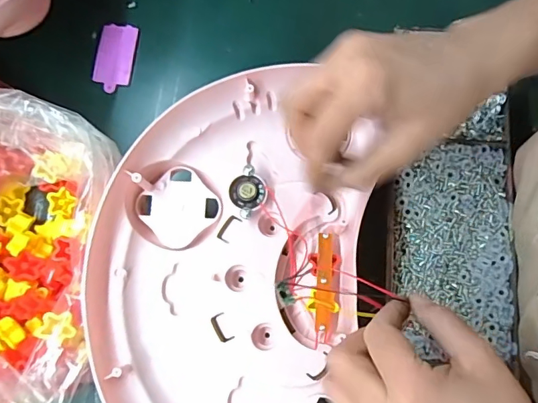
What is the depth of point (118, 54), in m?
0.431
